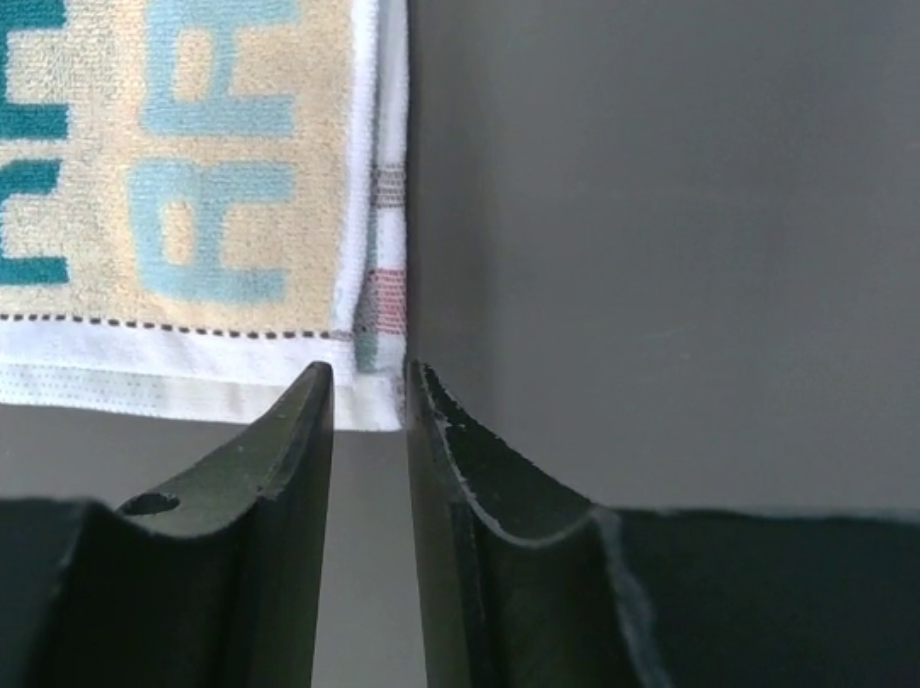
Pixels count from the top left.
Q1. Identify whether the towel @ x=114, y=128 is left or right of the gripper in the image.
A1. left

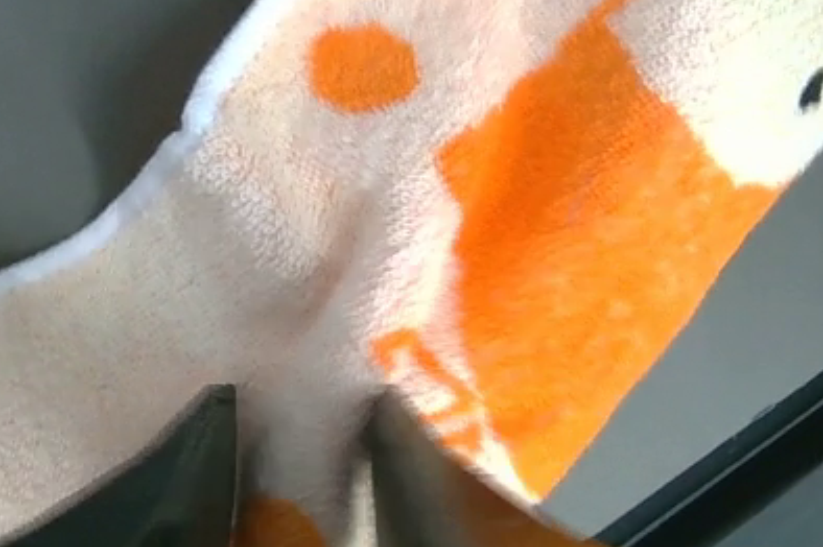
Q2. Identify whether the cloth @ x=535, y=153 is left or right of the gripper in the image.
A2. right

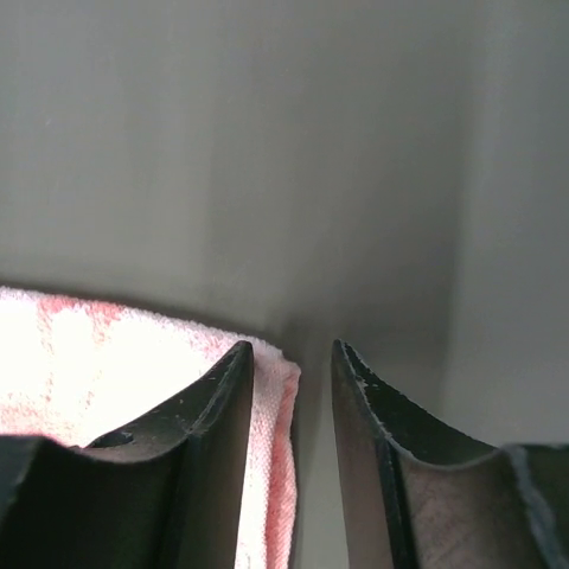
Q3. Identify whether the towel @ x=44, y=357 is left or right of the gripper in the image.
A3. left

